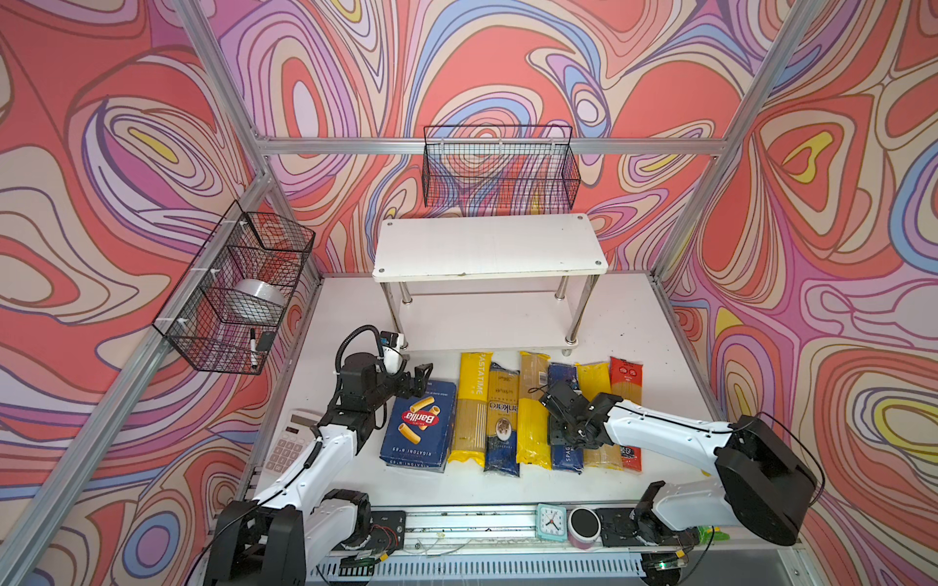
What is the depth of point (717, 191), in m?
0.995
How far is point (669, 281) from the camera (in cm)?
124.5
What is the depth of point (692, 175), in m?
1.013
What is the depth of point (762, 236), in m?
0.830
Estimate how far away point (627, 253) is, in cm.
124.0
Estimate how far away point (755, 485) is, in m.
0.424
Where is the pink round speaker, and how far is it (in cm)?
(584, 524), 71.0 cm
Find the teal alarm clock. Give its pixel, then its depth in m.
(551, 519), 0.747 m
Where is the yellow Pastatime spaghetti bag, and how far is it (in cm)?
(471, 413), 89.2 cm
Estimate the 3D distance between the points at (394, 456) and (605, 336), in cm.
68.3
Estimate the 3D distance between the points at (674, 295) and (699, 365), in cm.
24.9
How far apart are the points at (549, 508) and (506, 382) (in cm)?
30.6
